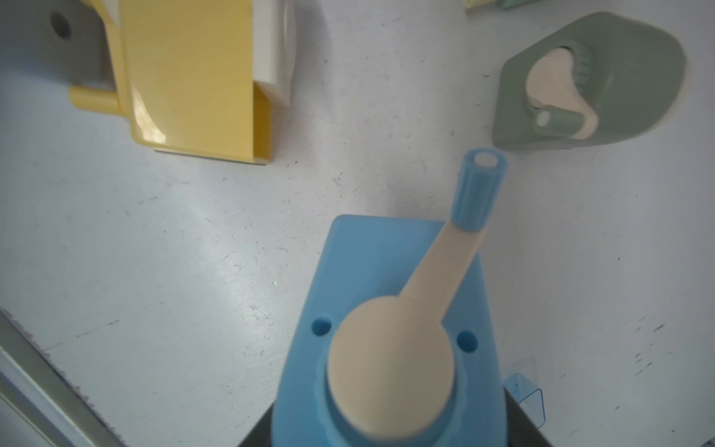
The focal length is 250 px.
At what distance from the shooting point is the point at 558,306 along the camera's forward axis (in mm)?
284

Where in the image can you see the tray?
[527, 399]

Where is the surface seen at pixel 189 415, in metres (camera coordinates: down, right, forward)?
(0.137, -0.140, 0.196)

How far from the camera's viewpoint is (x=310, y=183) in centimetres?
18.2

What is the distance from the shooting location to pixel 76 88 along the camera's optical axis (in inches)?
4.69

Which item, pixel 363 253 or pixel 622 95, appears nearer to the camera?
pixel 363 253

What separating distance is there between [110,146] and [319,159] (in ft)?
0.399

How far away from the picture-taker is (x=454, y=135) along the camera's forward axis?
203 mm

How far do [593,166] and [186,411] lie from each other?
0.420 metres

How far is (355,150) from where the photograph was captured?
18.5cm

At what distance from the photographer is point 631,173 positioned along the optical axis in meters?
0.271

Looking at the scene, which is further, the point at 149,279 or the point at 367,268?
the point at 149,279

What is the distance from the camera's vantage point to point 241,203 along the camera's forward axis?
173mm

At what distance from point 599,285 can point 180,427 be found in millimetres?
443

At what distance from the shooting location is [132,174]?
0.501ft

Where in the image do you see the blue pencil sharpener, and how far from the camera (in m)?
(367, 252), 0.088 m

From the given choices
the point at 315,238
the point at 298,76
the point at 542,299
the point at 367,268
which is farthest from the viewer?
the point at 542,299

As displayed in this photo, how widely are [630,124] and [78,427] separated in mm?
401

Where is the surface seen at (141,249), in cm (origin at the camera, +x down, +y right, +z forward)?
(1.3, -14.7, 16.3)
